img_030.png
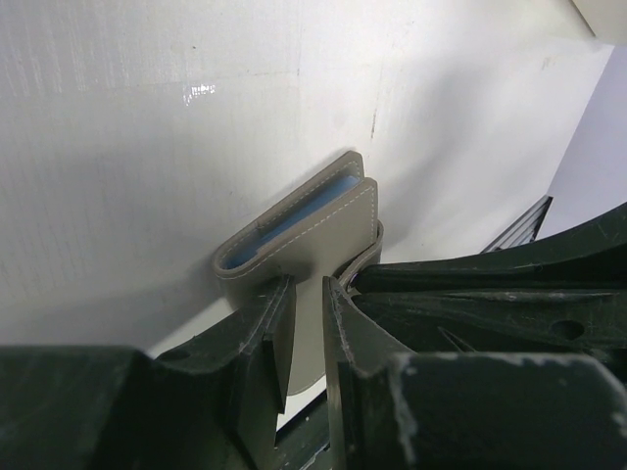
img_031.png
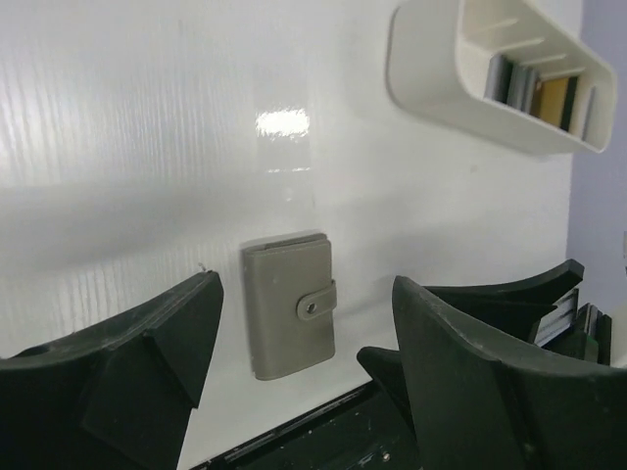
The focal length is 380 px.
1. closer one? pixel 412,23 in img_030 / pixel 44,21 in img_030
Pixel 44,21 in img_030.
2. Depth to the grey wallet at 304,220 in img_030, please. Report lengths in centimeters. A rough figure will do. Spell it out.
Fifteen centimetres.
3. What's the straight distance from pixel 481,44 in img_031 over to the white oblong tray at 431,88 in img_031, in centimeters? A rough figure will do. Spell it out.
Sixteen centimetres.
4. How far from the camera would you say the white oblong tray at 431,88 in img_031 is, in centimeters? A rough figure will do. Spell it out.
Thirty-two centimetres.
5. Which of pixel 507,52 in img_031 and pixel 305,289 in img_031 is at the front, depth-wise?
Pixel 305,289 in img_031.
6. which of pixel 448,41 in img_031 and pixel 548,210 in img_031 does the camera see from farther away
Pixel 548,210 in img_031.
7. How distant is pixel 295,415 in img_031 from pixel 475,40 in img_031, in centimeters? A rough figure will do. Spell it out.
Forty-two centimetres.
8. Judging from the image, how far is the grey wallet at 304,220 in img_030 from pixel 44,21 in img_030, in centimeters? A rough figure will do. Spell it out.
Nine centimetres.
